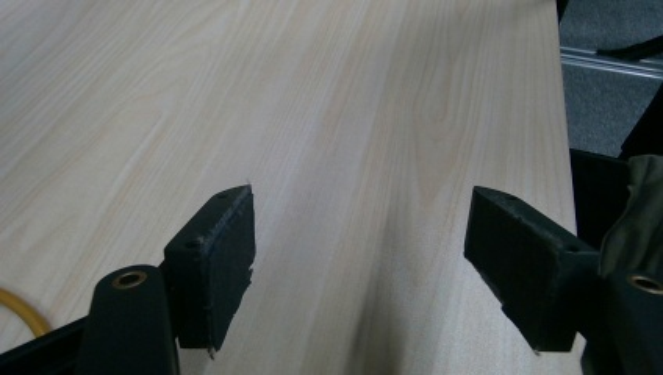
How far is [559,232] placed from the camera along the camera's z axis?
7.5 centimetres

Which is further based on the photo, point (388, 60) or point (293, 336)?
point (388, 60)

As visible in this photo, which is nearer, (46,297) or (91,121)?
(46,297)

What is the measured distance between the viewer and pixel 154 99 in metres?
0.21

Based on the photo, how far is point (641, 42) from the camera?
113.5 centimetres

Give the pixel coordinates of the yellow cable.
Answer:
(19, 308)

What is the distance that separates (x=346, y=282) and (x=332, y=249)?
17 mm

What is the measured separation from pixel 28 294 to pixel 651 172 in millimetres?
439

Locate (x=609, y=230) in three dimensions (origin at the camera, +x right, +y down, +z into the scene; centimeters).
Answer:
(22.4, 3.5, 27.2)

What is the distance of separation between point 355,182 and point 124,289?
127 millimetres

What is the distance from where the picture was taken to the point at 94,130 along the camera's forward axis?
19.9cm

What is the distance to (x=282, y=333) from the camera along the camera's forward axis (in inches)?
5.53

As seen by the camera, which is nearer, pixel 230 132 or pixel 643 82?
pixel 230 132

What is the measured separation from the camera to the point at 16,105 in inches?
8.32

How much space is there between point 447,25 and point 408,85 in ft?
0.23

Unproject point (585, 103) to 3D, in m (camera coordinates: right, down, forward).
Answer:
(0.812, -0.269, 1.076)

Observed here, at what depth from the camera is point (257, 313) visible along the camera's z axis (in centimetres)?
14.5

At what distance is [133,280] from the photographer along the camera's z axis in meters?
0.07
